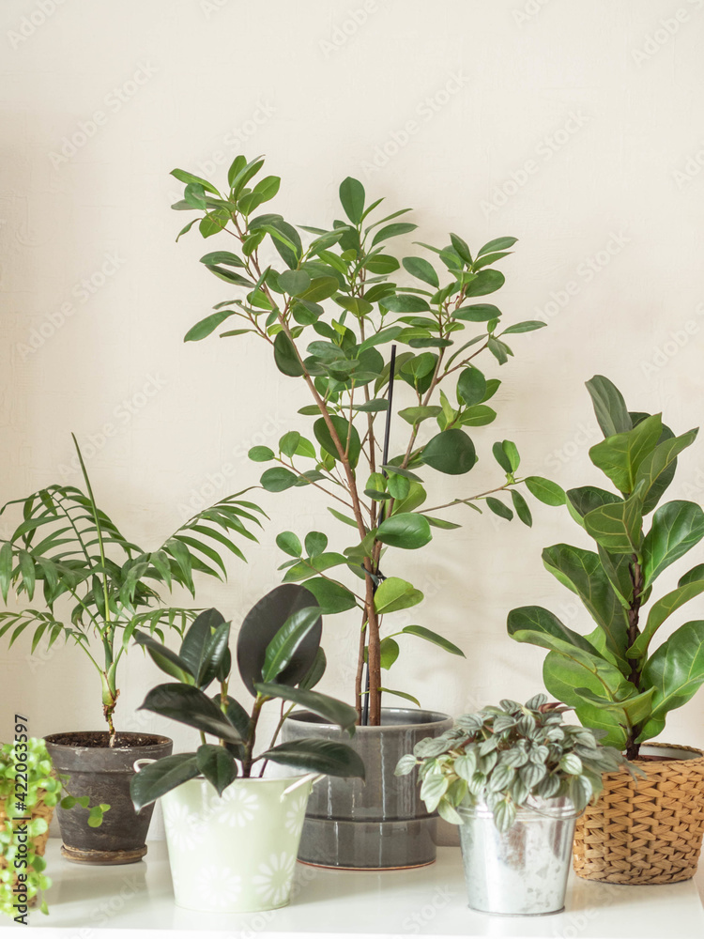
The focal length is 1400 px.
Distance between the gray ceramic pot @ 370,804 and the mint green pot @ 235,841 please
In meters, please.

0.19

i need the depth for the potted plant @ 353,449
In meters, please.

1.59

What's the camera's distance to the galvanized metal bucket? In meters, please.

1.39

